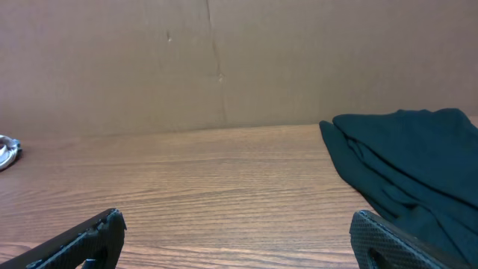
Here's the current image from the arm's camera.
[request] would 7 inches of forward travel leave the gripper short of the black garment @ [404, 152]
True or false?
[reply] true
[request] Figure out whether the black garment lies left or right of the hand.
[reply] right
